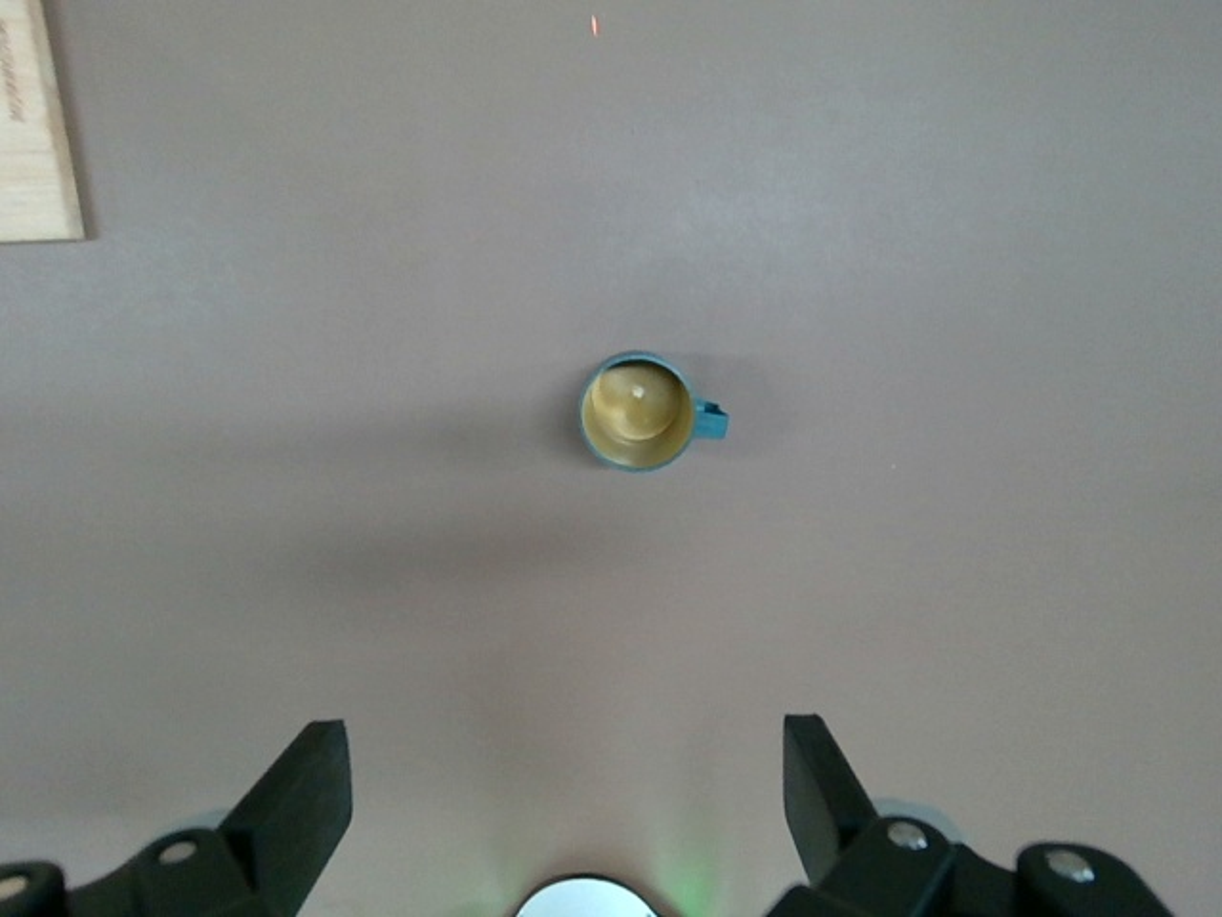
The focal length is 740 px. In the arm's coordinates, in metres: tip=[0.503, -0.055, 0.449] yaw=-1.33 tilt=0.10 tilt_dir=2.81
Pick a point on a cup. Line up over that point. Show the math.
Cup: pixel (642, 415)
Going straight down, the gripper lands at: (627, 424)
Error right in the image ≈ 0.012 m
Error up in the image ≈ 0.007 m
Image right, in the arm's axes = (cos(yaw), sin(yaw)) = (cos(-1.33), sin(-1.33)) = (0.238, -0.971)
Image up, in the arm's axes = (-sin(yaw), cos(yaw)) = (0.971, 0.238)
Move = error right × image right + error up × image up = 0.012 × (0.238, -0.971) + 0.007 × (0.971, 0.238) = (0.010, -0.010) m
New position = tip + move = (0.503, -0.055) + (0.010, -0.010) = (0.513, -0.065) m
Length of the move = √(0.010² + (-0.010)²) = 0.014 m
Lined up before the move (within 0.02 m)? 0.014 < 0.02, so yes
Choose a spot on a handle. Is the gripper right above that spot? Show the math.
Handle: pixel (711, 419)
Going straight down, the gripper lands at: (627, 424)
Error right in the image ≈ 0.066 m
Error up in the image ≈ 0.006 m
Image right, in the arm's axes = (cos(yaw), sin(yaw)) = (cos(-1.33), sin(-1.33)) = (0.238, -0.971)
Image up, in the arm's axes = (-sin(yaw), cos(yaw)) = (0.971, 0.238)
Move = error right × image right + error up × image up = 0.066 × (0.238, -0.971) + 0.006 × (0.971, 0.238) = (0.022, -0.063) m
New position = tip + move = (0.503, -0.055) + (0.022, -0.063) = (0.525, -0.118) m
Length of the move = √(0.022² + (-0.063)²) = 0.067 m
Lined up (within 0.02 m)? 0.067 ≥ 0.02, so no
